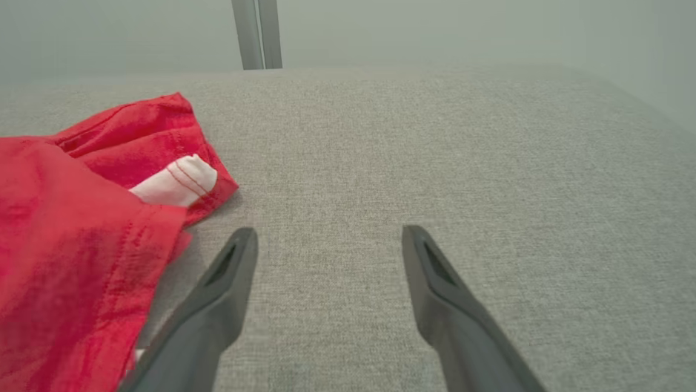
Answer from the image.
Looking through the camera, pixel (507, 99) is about 33 centimeters away.
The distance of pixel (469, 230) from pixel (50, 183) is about 20 centimeters.
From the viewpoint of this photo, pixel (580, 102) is 33 centimeters away.
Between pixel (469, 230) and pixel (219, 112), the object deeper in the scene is pixel (219, 112).
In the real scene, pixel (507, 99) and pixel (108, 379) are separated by 34 centimeters, point to point.
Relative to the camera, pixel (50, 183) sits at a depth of 14 centimeters.
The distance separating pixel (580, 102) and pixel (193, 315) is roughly 37 centimeters.
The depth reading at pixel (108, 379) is 12 centimeters.
